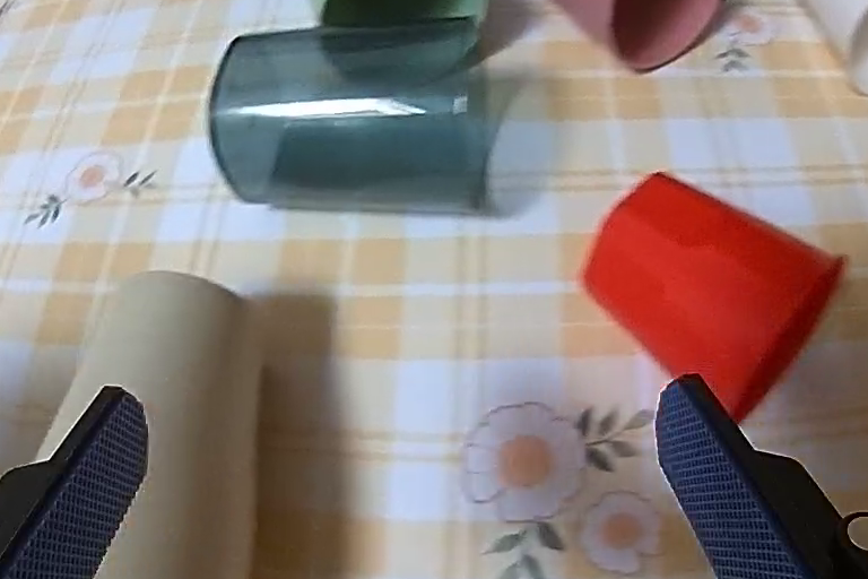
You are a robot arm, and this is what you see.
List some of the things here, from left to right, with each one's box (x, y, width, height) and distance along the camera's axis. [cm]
dark teal transparent cup: [208, 18, 285, 196], 22.3 cm
red cup: [582, 173, 263, 247], 17.5 cm

